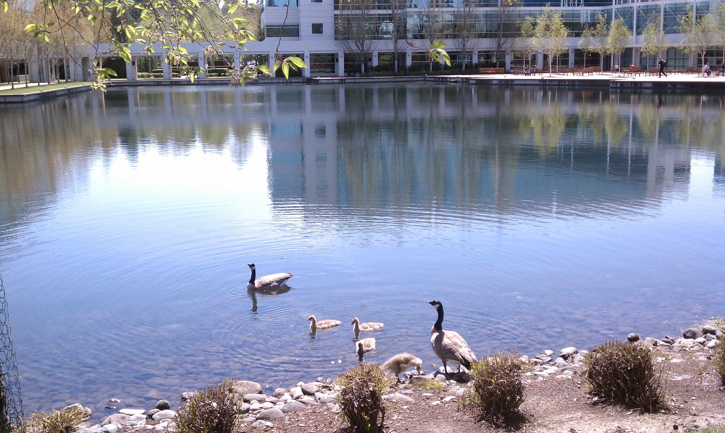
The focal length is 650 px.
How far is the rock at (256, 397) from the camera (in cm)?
649.2
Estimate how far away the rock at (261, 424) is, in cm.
560.2
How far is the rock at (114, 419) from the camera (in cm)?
607.8
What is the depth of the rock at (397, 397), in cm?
610.2
